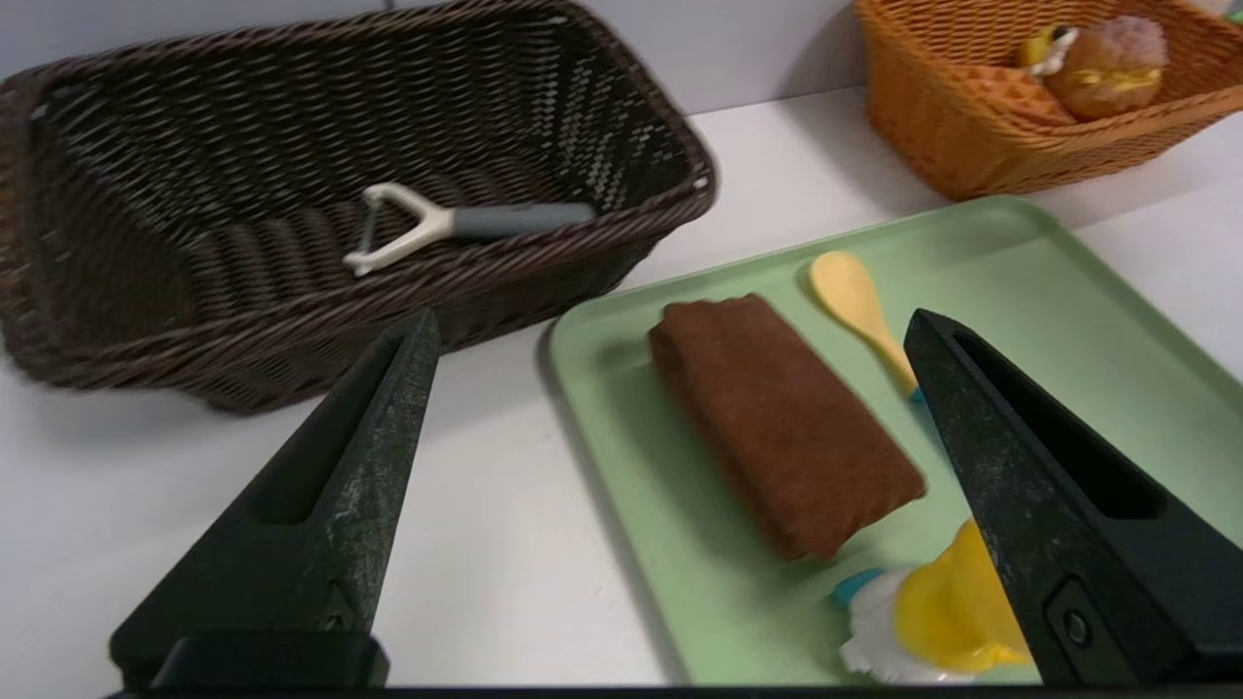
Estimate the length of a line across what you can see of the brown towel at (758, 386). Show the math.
Physical span ≈ 12.4 cm
Edges: (699, 302), (859, 528)
Span in pixels = √((859 − 699)² + (528 − 302)²) = 277 px
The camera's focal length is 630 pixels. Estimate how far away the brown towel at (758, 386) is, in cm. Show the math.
Distance = focal length × physical span / span in pixels = 630 × 12.4 / 277 = 28.2 cm
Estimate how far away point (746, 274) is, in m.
0.40
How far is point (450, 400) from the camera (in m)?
0.33
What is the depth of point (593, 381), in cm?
34.5
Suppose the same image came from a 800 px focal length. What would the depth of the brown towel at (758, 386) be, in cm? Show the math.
Distance = focal length × physical span / span in pixels = 800 × 12.4 / 277 = 35.8 cm
